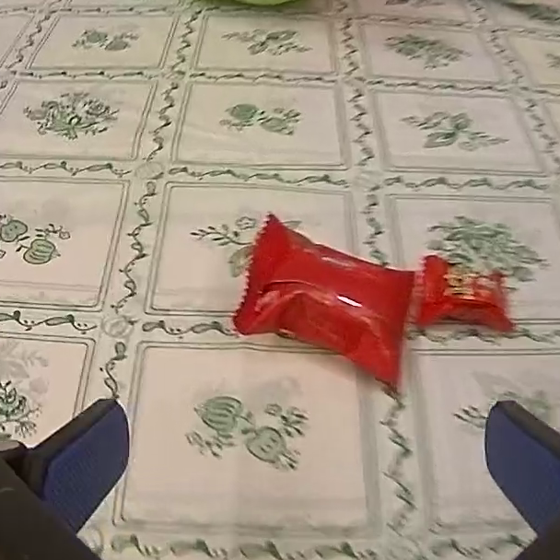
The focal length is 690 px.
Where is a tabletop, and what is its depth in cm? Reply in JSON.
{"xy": [50, 104], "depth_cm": 35.0}
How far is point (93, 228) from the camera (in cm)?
29.1
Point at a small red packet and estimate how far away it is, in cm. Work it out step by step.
Location: (464, 293)
Edges: (414, 291), (507, 296)
Size in pixels = sqrt((507 - 414)^2 + (296 - 291)^2) = 93 px
True size ≈ 3.8 cm
Distance = focal length * true size / size in pixels = 690 * 3.8 / 93 = 28.2 cm
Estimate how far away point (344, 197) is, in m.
0.317
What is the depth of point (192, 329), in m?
0.258
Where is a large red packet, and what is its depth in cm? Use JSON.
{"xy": [321, 302], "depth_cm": 23.9}
